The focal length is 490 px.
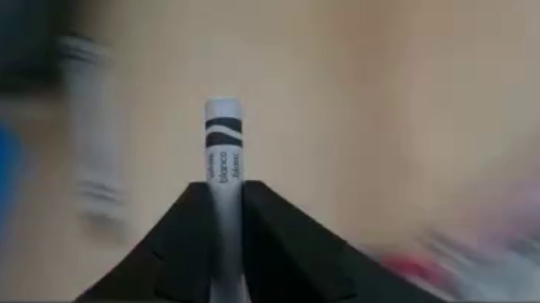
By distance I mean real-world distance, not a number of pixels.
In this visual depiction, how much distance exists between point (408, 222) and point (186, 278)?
0.12 meters

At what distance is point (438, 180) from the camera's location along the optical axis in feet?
0.56

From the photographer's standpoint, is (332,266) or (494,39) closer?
(332,266)

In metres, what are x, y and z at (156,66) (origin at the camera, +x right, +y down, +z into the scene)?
(-0.048, -0.036, 0.201)

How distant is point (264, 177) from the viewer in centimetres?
17.9

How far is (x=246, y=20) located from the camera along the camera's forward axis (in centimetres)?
20.1

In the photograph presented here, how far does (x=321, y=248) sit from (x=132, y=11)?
17.1cm

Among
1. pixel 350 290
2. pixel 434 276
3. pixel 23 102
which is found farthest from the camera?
pixel 23 102

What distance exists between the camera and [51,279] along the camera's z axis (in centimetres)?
17.9

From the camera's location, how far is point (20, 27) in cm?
21.9

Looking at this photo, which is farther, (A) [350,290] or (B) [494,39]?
(B) [494,39]

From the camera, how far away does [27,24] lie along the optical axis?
219mm

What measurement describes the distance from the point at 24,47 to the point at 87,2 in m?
0.04

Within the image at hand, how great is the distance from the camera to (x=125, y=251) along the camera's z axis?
17.8 centimetres

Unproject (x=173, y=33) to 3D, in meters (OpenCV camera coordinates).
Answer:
(-0.042, -0.051, 0.205)

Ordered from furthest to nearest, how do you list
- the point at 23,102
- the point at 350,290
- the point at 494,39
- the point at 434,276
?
the point at 23,102 > the point at 494,39 > the point at 434,276 > the point at 350,290

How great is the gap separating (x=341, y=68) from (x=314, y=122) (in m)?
0.02

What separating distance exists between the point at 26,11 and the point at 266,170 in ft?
0.48

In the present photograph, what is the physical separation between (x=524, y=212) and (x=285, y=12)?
0.11 m

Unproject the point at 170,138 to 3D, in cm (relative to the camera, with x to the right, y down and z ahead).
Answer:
(-4.0, -0.5, 19.0)

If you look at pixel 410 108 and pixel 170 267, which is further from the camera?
pixel 410 108

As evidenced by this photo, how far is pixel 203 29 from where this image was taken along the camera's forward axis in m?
0.20

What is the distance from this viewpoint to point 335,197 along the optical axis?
0.17 m
